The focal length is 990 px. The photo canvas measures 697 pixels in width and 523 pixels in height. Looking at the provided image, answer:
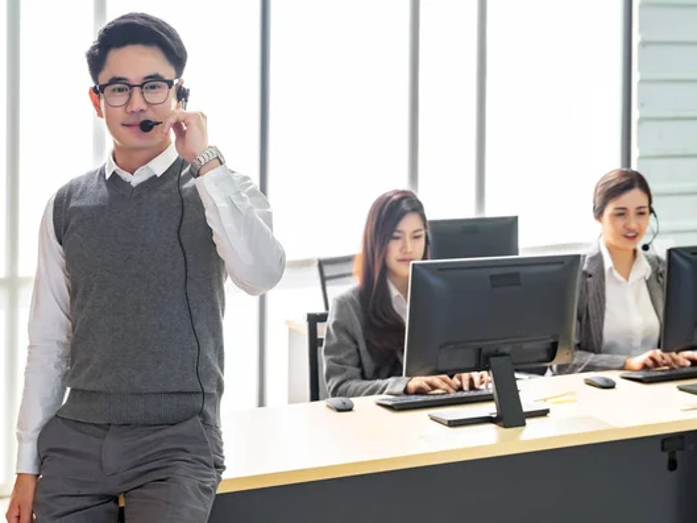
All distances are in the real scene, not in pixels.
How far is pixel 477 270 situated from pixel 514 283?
0.40ft

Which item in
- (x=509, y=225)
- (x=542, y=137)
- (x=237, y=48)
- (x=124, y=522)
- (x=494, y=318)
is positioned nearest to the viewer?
(x=124, y=522)

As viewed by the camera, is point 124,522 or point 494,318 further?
point 494,318

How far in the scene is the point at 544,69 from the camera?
5.54 meters

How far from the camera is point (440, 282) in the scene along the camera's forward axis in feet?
8.49

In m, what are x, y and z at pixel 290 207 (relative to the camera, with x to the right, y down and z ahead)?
(-0.29, -0.27, 4.88)

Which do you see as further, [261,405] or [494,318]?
[261,405]

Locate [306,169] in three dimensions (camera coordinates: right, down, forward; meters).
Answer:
(-0.21, -0.46, 4.90)

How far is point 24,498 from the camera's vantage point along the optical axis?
1.95 meters

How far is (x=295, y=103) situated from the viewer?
4.85 meters

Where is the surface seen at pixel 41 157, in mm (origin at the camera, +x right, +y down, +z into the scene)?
(-1346, -457, 4319)

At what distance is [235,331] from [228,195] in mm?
3001

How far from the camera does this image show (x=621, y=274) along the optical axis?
12.1 ft

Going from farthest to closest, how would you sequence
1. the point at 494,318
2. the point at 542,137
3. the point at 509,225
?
the point at 542,137 > the point at 509,225 > the point at 494,318

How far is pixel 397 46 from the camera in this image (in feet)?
16.7

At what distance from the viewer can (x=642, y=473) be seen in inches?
113

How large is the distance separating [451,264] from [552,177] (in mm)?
3197

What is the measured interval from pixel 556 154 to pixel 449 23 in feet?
3.33

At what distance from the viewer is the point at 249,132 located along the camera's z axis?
4764 mm

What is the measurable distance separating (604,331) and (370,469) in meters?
1.60

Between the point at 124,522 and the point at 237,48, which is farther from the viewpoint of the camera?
the point at 237,48

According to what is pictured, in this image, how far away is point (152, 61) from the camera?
6.42 ft

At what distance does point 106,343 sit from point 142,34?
614mm
